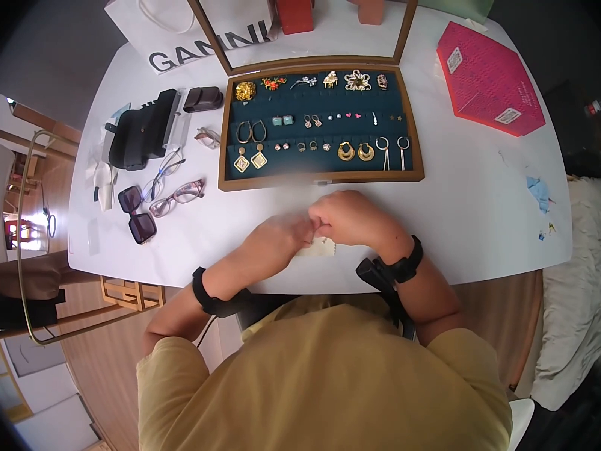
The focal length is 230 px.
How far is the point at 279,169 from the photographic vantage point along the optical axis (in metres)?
0.385

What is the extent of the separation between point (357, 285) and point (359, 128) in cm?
27.0

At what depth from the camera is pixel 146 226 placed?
417 millimetres

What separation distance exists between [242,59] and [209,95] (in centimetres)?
12.8

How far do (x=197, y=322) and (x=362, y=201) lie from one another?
0.300 m

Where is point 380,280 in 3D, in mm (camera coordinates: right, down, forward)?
(120, 82, 325)

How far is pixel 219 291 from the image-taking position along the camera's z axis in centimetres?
29.2

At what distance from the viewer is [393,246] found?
11.14 inches

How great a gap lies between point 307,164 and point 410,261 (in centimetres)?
22.4

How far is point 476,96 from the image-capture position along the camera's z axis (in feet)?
0.902

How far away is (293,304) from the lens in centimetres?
46.4

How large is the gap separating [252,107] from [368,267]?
351 millimetres

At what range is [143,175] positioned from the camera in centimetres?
43.4

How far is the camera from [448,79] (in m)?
0.362

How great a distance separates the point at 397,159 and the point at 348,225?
0.563 ft

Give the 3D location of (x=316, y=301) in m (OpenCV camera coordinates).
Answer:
(0.031, 0.154, 0.447)

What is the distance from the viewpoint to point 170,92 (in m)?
0.406

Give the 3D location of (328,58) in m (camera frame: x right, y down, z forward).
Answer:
(0.051, -0.324, 0.358)
